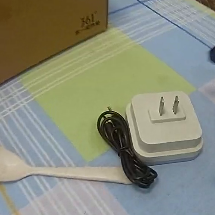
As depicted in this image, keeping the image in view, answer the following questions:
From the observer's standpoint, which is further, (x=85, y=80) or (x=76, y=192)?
(x=85, y=80)

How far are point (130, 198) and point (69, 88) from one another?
0.447 ft

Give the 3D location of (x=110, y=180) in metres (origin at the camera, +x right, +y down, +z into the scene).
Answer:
(0.002, 0.061, 0.226)

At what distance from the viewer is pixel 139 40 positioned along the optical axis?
35.1 cm

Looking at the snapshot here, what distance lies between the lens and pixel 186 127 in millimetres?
228

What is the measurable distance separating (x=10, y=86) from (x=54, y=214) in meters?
0.159

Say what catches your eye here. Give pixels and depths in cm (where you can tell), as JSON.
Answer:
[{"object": "pale spoon", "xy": [30, 170], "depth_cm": 23.1}, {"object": "white charger", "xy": [165, 128], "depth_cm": 22.7}, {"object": "coiled black cable", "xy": [124, 145]}, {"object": "checked table", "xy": [178, 71], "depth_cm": 31.6}]

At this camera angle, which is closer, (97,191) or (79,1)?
(97,191)

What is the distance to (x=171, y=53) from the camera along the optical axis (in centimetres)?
33.5

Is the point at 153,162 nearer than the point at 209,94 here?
Yes

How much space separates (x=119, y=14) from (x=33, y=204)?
0.950ft

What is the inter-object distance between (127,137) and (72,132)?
2.16 inches

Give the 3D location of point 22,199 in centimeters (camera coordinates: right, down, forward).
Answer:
(-7.2, 7.5, 21.6)

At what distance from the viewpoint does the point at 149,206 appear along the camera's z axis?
0.213 meters

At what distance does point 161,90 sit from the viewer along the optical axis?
0.969 ft

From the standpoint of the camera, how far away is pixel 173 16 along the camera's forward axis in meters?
0.390

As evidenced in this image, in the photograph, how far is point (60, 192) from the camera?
0.221m

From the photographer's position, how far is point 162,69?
1.041 feet
